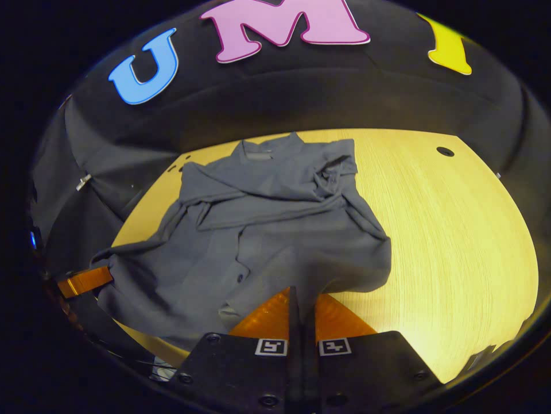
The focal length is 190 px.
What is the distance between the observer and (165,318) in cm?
19.7

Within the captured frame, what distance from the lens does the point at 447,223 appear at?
0.206 metres

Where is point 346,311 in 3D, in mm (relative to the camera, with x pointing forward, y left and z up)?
(95, -44, -77)

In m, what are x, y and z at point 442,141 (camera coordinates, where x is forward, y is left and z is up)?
(0.363, -0.513, 0.248)

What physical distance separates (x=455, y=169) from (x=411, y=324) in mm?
413

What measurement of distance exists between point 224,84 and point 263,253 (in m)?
0.499

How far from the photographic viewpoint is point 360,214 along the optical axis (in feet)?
0.862

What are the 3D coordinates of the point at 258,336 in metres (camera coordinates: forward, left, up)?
(0.073, 0.012, -0.075)

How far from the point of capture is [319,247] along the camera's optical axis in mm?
253

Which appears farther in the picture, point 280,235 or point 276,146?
point 276,146

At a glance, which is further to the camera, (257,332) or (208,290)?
(208,290)

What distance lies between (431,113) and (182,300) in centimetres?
78.7

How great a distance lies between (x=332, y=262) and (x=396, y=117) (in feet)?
1.687

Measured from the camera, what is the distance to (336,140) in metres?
0.485

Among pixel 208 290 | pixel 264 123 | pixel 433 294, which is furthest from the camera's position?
pixel 264 123

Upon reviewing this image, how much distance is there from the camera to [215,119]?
53.9 centimetres

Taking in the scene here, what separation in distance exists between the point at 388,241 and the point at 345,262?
7.2 cm

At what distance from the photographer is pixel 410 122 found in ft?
1.300

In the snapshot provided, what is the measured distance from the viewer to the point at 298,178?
31.7 cm

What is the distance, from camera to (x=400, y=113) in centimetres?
38.0

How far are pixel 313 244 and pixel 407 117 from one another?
0.513m

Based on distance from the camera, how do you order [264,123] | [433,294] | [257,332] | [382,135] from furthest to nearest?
[264,123], [382,135], [433,294], [257,332]
